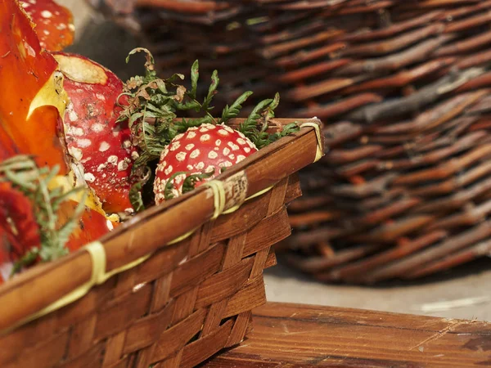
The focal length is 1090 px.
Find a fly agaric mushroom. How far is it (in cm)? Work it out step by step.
Position in the image: (98, 130)
Edge pixels: (77, 55), (119, 212)
Size in the image = √((119 − 77)² + (212 − 55)²) = 163 px
Physical size ≈ 8.5 cm
Depth = focal length × physical size ÷ size in the image = 1090 × 8.5 ÷ 163 = 56.8 cm
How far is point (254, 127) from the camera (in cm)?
56.0
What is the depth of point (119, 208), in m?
0.576
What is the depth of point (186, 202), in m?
0.437
